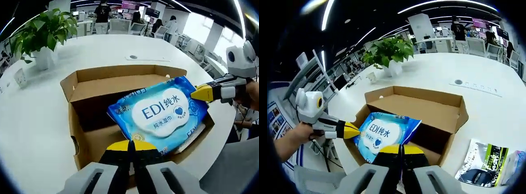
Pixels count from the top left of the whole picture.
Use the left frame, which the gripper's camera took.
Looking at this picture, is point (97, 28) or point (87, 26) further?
point (87, 26)

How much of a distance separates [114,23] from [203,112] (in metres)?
2.223

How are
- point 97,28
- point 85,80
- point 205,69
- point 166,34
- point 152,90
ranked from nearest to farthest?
point 152,90, point 85,80, point 205,69, point 97,28, point 166,34

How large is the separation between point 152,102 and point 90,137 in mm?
156

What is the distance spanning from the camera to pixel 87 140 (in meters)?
0.178

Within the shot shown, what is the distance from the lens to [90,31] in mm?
2308

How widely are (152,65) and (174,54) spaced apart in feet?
1.616

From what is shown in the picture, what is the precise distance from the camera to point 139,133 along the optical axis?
125 mm

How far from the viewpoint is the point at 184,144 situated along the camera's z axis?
0.144 m

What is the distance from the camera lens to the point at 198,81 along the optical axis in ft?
1.471

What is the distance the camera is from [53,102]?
0.742 ft

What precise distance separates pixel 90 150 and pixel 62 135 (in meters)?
0.085

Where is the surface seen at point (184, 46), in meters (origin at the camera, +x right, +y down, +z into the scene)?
(2.702, -2.522, 3.605)

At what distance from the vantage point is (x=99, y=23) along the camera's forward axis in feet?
6.061

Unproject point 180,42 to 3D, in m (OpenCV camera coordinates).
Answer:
(2.426, -2.637, 3.448)

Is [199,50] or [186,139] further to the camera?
[199,50]

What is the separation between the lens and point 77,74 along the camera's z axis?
0.838 feet

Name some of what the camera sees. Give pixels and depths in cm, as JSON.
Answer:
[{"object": "box", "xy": [82, 139], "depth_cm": 14.3}, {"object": "wipes pack", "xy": [162, 113], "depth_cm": 14.2}]
